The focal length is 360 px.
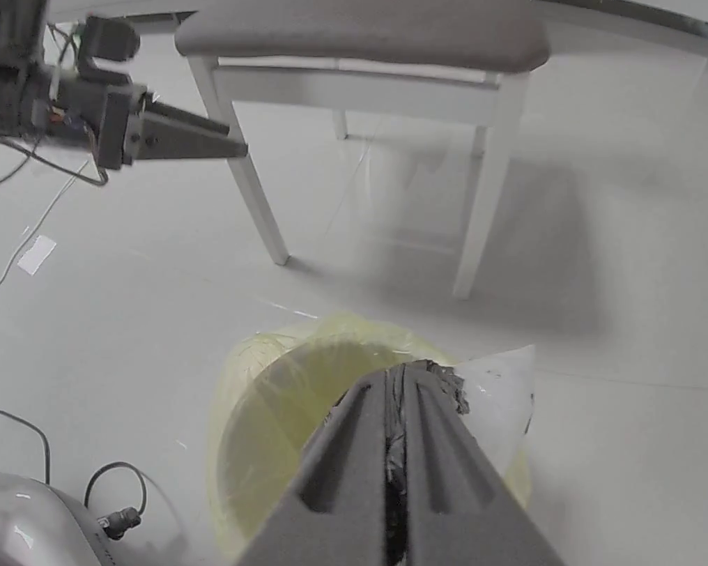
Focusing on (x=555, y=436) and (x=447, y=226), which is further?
(x=447, y=226)

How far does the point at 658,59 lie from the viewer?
946 millimetres

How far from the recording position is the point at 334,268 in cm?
66.1

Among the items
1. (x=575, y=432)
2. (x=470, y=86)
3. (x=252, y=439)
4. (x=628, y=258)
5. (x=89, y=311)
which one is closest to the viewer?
(x=470, y=86)

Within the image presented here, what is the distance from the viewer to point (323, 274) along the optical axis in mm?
658

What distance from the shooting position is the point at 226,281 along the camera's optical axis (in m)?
0.670

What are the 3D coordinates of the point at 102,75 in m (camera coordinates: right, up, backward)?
(-0.188, 0.136, -0.204)

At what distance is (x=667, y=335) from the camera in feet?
1.653

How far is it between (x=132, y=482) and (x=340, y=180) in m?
0.679

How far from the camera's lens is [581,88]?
2.861 ft

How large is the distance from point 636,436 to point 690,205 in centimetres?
56.5

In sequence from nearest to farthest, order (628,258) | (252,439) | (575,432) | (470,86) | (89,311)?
1. (470,86)
2. (252,439)
3. (575,432)
4. (628,258)
5. (89,311)

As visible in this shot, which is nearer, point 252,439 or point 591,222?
point 252,439

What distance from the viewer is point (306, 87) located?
0.328m

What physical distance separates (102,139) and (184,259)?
1.725 feet

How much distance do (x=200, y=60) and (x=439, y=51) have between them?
254 millimetres

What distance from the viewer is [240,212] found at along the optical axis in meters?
0.756

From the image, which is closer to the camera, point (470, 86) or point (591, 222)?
point (470, 86)

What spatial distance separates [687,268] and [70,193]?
149.7 cm

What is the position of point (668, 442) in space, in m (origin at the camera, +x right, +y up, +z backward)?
(0.460, -0.277, -0.427)

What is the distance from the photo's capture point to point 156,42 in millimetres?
1335

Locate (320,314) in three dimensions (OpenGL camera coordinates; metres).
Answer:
(-0.057, -0.052, -0.620)

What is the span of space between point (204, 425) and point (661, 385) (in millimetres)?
715
